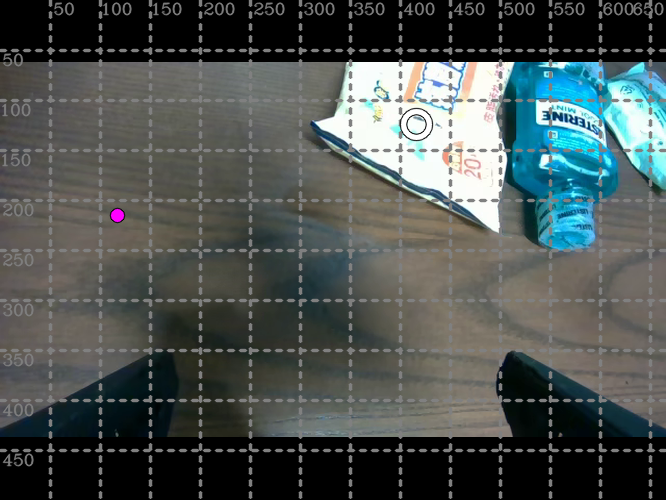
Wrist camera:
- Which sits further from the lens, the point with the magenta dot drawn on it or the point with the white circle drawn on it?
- The point with the white circle drawn on it.
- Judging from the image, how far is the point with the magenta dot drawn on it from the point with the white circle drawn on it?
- Approximately 17.9 centimeters.
